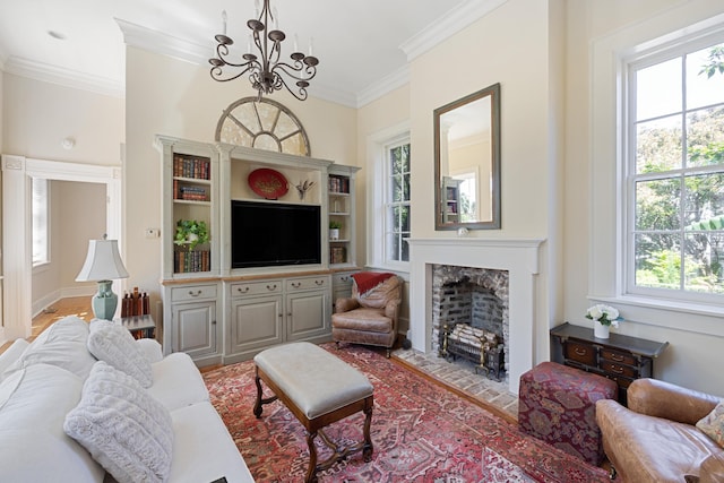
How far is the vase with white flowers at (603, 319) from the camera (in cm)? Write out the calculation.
Opposite edges: (592, 305), (608, 338)
Real size: about 26.0 cm
Size in pixels = sqrt((608 - 592)^2 + (338 - 305)^2) = 37 px
Focal length: about 310 px
Depth = focal length * real size / size in pixels = 310 * 26.0 / 37 = 217.8 cm
